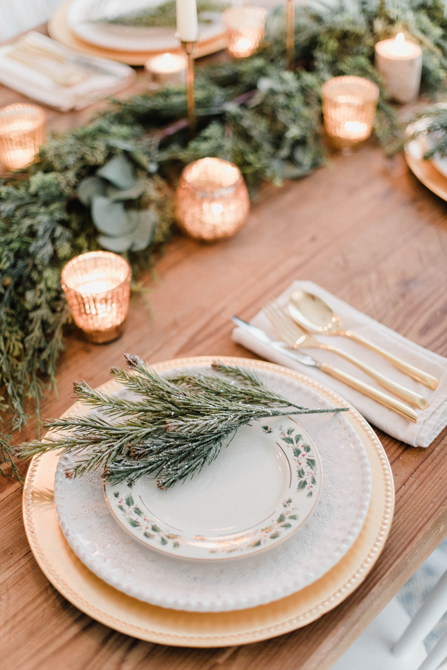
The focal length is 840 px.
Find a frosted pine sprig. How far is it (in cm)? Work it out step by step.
Pixel: (163, 421)
Opposite edges: (18, 451), (348, 408)
Apparent size = sqrt((348 - 18)**2 + (451 - 408)**2) = 333 px
True size ~ 29.5 cm
Depth = focal length * true size / apparent size = 840 * 29.5 / 333 = 74.4 cm
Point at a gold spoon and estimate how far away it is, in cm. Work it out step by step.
Pixel: (333, 325)
Opposite edges: (289, 299), (436, 386)
Apparent size = sqrt((436 - 289)**2 + (386 - 299)**2) = 171 px
True size ~ 19.1 cm
Depth = focal length * true size / apparent size = 840 * 19.1 / 171 = 93.8 cm
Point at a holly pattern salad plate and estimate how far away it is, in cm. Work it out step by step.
Pixel: (228, 497)
Opposite edges: (128, 531), (319, 463)
Apparent size = sqrt((319 - 128)**2 + (531 - 463)**2) = 203 px
True size ~ 17.3 cm
Depth = focal length * true size / apparent size = 840 * 17.3 / 203 = 71.6 cm
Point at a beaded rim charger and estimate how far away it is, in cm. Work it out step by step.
Pixel: (208, 622)
Opposite edges: (44, 573), (387, 533)
Apparent size = sqrt((387 - 44)**2 + (573 - 533)**2) = 345 px
True size ~ 28.0 cm
Depth = focal length * true size / apparent size = 840 * 28.0 / 345 = 68.2 cm
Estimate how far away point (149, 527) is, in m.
0.692
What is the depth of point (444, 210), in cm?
114.0
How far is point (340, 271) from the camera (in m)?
1.042
